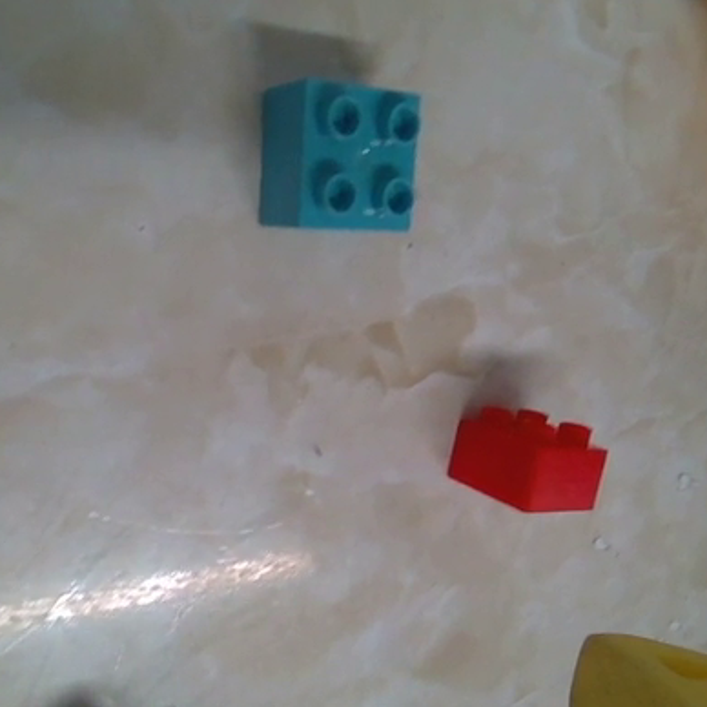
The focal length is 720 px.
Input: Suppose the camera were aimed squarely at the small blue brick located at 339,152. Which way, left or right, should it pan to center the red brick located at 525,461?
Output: right
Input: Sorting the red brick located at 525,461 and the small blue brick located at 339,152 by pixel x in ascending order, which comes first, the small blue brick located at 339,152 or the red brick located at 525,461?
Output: the small blue brick
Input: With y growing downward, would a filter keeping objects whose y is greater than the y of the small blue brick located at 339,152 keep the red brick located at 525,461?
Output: yes
